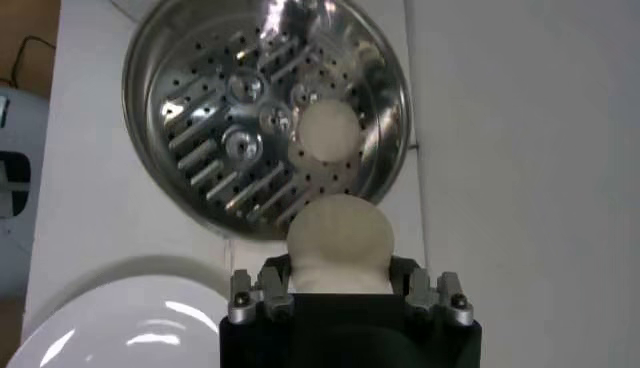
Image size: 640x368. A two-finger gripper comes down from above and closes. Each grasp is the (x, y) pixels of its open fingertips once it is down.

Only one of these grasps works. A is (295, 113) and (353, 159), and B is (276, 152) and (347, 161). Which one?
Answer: A

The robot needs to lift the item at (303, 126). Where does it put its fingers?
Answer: [[301, 106], [354, 157]]

